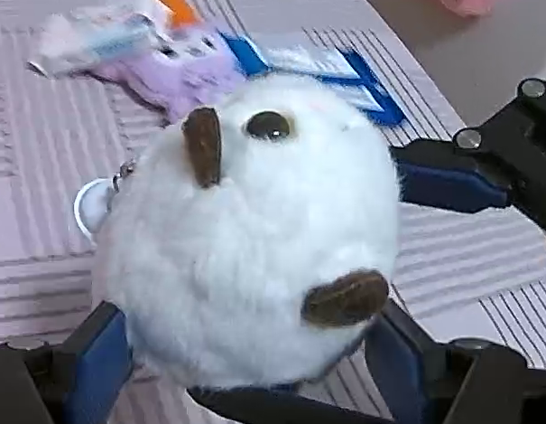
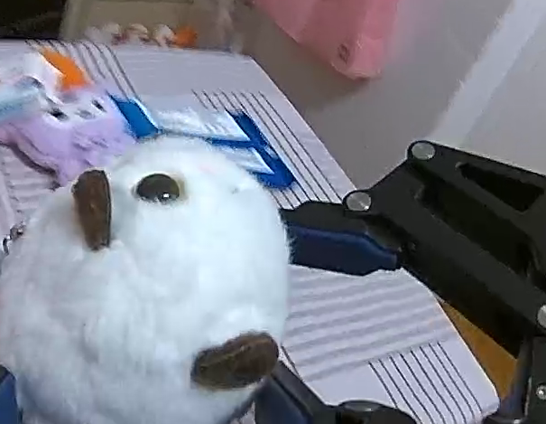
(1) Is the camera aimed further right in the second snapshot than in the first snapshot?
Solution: yes
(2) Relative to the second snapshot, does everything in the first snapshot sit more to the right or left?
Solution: right
